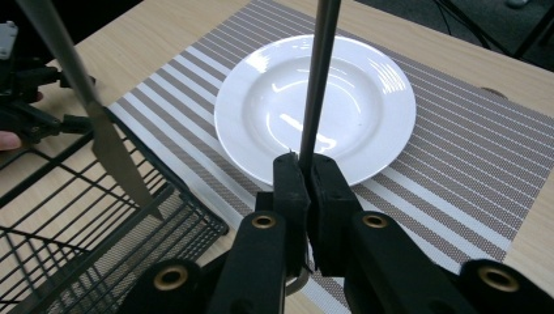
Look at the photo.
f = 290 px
In this image, the depth of the spot at (298,258) is roughly 7.8 centimetres.
Comparing the spot at (143,118) with the spot at (376,114), the object at greater depth is the spot at (143,118).
Measured from the camera, the spot at (404,281) is 5.1 centimetres away.
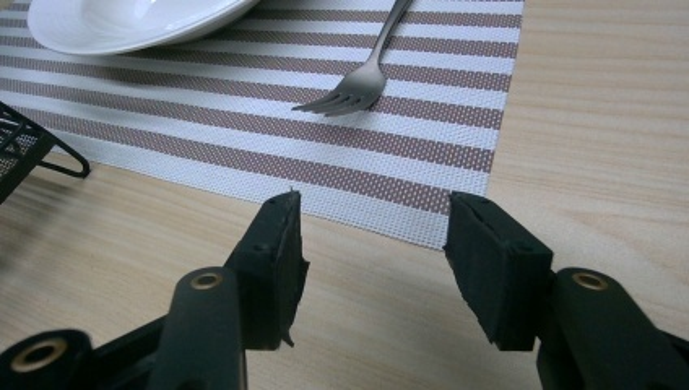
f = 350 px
In this image, the depth of the spot at (439,153) is roughly 15.2 centimetres.
Comparing the spot at (21,233) with the spot at (62,36), the object at greater depth is the spot at (62,36).
Measured from the camera, the spot at (80,366) is 5.3 centimetres away.
